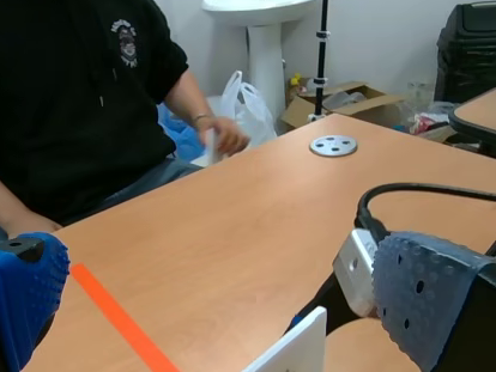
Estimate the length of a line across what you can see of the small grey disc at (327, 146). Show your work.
Physical span ≈ 7.5 cm
Edges: (310, 146), (357, 146)
Apparent span = 357 − 310 = 47 px
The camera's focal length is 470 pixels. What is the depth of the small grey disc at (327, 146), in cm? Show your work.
Depth = focal length × physical span / apparent span = 470 × 7.5 / 47 = 75.0 cm
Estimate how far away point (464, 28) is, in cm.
204.6
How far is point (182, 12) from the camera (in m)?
2.354
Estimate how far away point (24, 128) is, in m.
0.849
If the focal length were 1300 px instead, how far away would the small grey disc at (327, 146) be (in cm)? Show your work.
Depth = focal length × physical span / apparent span = 1300 × 7.5 / 47 = 207.4 cm
